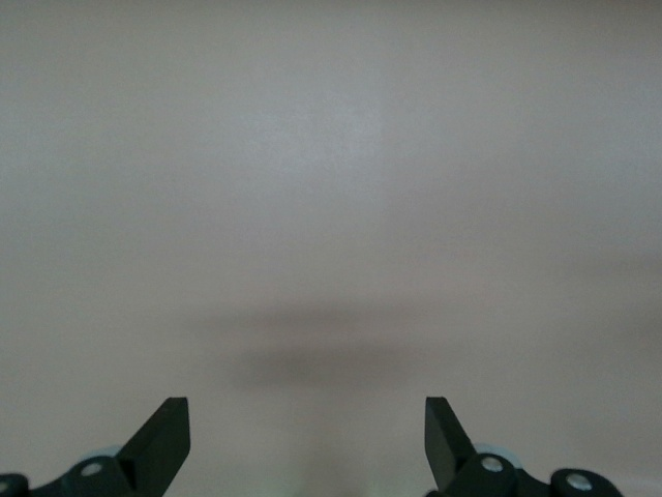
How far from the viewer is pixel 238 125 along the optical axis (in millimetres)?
565

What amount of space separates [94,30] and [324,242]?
0.428 meters

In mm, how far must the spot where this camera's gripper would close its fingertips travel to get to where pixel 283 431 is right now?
532

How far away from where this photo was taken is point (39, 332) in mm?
604

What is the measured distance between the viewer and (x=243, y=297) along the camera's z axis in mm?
605

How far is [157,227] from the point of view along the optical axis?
0.585m

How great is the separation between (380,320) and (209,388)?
0.945 ft

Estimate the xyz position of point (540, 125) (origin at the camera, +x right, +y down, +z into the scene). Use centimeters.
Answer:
(29.5, -18.2, 56.9)

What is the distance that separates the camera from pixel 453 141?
572 mm

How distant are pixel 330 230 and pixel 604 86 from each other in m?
0.438

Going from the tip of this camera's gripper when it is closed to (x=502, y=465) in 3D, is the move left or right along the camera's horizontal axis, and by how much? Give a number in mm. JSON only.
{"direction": "right", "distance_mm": 54}

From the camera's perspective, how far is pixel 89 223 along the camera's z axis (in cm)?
58.1

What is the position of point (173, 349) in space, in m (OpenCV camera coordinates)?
(-0.248, 0.148, 0.614)

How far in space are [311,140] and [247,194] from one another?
120 mm

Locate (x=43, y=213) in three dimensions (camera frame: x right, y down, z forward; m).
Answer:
(-0.422, -0.057, 0.578)

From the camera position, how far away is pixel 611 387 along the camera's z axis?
63.3cm

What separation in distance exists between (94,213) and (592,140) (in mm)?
729

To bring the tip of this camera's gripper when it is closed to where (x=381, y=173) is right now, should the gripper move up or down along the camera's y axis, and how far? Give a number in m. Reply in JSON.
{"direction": "up", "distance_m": 0.177}

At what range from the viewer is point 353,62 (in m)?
0.552

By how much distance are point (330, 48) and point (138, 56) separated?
0.266m

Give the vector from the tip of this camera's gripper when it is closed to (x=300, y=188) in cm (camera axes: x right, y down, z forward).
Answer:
(-3.8, -15.5, 41.7)

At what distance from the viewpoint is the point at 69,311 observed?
59.9cm
